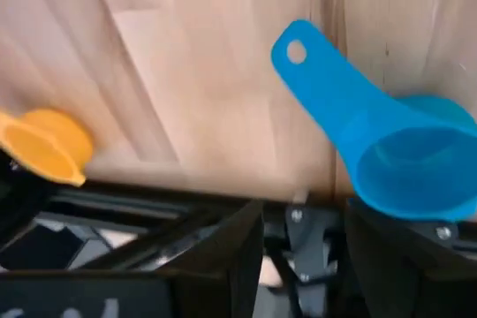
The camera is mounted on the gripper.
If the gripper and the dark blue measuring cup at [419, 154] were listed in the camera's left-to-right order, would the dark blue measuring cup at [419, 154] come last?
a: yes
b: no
a: yes
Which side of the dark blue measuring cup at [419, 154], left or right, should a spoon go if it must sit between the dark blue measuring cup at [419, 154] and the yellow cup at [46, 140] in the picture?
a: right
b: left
b: left
